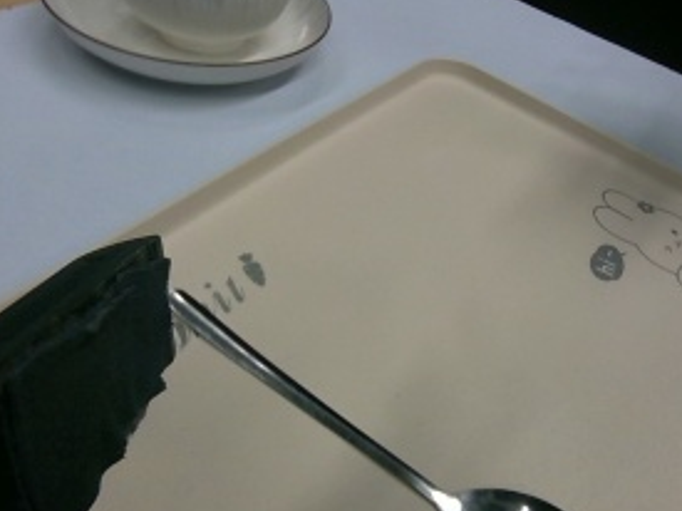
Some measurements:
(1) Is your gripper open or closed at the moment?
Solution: I can't tell for sure, because only one dark, ragged-edged piece shows at the left edge of my view.
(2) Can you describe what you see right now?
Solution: I see a beige tray with a bunny drawing on it, a metal spoon over the tray, a dark, ragged-edged object at the left edge, and a pale cup on a saucer behind, all on a white surface.
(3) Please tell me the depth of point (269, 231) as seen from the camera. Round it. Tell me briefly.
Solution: 26 cm from the camera.
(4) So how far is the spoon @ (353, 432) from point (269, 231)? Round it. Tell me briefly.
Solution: Around 11 cm, point to point.
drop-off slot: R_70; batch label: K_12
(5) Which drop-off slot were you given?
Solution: The drop-off slot I was given is R_70.
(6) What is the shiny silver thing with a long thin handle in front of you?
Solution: It's a metal spoon.
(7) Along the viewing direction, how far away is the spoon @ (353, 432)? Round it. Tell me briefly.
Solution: Looks like 20 cm.
